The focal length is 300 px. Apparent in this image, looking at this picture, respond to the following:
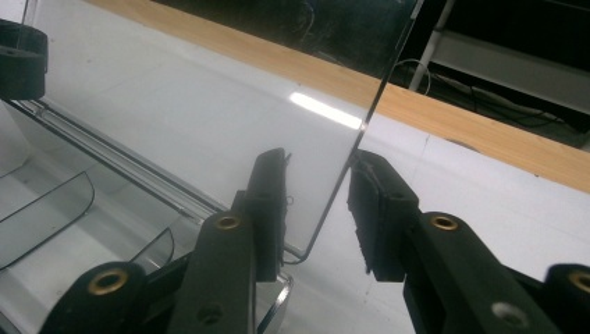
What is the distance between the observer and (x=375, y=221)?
0.08 meters

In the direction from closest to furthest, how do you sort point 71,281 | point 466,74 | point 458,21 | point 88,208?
point 71,281 < point 88,208 < point 458,21 < point 466,74

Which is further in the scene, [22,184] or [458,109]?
[458,109]

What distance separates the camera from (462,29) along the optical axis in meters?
1.27

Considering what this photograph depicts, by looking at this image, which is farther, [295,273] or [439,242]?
[295,273]

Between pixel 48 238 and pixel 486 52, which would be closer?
pixel 48 238

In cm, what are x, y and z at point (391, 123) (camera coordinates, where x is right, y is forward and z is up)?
(8.0, 24.9, 3.6)

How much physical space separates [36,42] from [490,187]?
11.41 inches

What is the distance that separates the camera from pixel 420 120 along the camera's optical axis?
0.29 metres

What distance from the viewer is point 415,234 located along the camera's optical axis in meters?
0.07

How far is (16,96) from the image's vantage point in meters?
0.15

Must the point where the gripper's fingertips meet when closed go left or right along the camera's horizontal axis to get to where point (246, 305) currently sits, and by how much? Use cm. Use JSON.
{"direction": "left", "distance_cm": 1.6}

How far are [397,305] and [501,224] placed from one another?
0.09 meters

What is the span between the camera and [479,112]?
1575 mm

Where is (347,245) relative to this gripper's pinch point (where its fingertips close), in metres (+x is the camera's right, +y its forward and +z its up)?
(0.020, 0.051, -0.036)

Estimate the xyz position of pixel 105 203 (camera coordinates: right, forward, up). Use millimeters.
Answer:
(-104, 166, -20)

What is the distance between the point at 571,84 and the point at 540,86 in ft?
0.31

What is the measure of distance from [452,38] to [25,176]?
4.996ft

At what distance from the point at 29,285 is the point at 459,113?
1.149 feet

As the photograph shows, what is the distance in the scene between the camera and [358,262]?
157 mm

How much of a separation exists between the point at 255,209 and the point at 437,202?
0.518 feet

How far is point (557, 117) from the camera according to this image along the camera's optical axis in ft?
5.23

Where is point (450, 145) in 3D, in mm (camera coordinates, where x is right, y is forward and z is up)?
(122, 236, 17)

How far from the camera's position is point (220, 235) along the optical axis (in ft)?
0.21

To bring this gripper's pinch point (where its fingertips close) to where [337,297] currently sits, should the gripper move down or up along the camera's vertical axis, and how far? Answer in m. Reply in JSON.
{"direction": "down", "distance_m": 0.055}

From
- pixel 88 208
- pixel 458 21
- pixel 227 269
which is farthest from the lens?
pixel 458 21

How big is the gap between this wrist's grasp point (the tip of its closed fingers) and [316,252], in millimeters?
60
